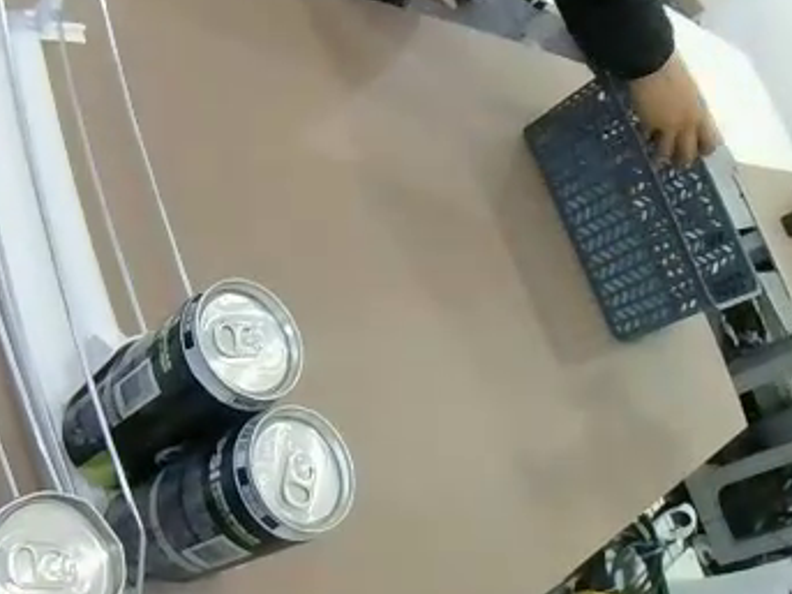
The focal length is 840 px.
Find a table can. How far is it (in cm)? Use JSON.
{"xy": [262, 491], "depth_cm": 32.0}
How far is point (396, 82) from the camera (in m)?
0.767
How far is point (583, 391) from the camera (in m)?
0.841
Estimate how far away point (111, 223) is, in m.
0.474
